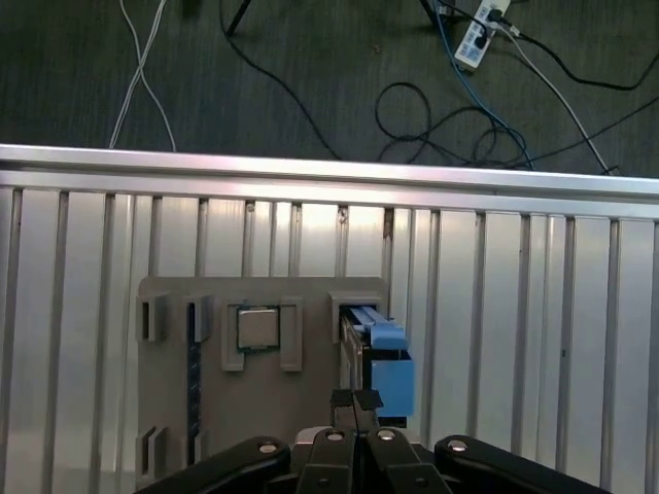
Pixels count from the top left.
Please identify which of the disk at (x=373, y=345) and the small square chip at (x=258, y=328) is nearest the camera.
The disk.
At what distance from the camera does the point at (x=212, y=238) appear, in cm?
Approximately 35.0 cm.
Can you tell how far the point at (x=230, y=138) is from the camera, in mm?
Approximately 1200 mm.
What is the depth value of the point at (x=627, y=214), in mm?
Approximately 356 mm.
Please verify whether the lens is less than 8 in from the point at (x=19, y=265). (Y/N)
N.
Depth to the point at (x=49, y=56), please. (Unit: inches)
Approximately 47.5 in.
